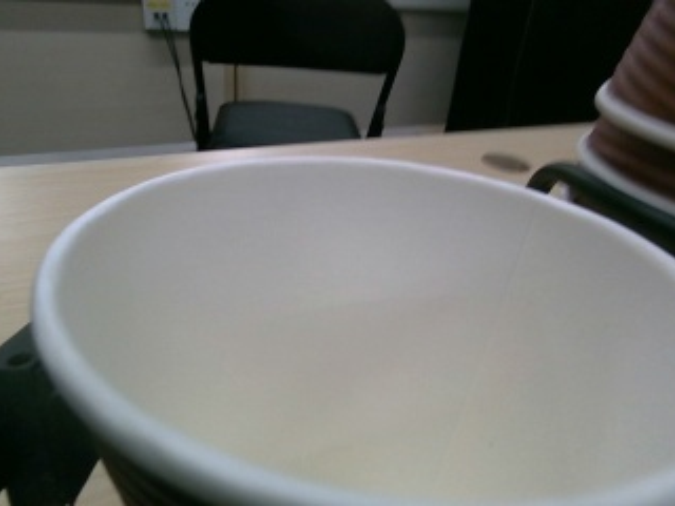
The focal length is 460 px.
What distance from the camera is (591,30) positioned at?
3.992ft

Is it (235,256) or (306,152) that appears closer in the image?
(235,256)

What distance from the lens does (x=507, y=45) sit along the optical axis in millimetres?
1274

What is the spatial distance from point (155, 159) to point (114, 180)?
50 millimetres

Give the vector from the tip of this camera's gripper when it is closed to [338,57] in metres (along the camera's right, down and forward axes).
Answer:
(-0.001, -0.413, 0.837)

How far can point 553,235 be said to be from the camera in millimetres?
94

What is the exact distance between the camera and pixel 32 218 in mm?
299

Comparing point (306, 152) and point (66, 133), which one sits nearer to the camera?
point (306, 152)

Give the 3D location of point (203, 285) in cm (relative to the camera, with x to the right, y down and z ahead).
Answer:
(-2.7, 0.7, 9.1)

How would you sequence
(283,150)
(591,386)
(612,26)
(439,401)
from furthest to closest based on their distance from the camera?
(612,26) → (283,150) → (439,401) → (591,386)

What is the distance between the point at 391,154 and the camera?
1.526 feet

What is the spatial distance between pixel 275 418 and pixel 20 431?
0.049m

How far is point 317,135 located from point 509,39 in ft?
1.960

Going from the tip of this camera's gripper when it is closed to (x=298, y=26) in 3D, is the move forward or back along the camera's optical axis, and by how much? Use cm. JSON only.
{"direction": "forward", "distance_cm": 77.7}

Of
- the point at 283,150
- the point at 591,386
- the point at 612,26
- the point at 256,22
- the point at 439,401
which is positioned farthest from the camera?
the point at 612,26

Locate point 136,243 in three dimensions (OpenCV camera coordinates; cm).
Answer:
(-3.5, -0.2, 7.8)

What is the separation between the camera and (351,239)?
105 millimetres

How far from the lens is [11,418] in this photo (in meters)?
0.063

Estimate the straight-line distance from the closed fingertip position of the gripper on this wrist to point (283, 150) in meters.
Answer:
0.347

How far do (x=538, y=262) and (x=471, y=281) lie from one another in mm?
14

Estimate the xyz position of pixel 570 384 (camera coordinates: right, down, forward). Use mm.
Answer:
(41, 23, 84)

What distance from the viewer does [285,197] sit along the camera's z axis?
10.0 cm

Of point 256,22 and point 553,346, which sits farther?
point 256,22

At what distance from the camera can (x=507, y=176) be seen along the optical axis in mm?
452

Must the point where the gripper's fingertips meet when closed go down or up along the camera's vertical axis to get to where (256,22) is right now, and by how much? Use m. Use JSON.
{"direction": "up", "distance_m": 0.459}

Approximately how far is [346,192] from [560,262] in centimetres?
4.6

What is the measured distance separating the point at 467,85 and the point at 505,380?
56.60 inches
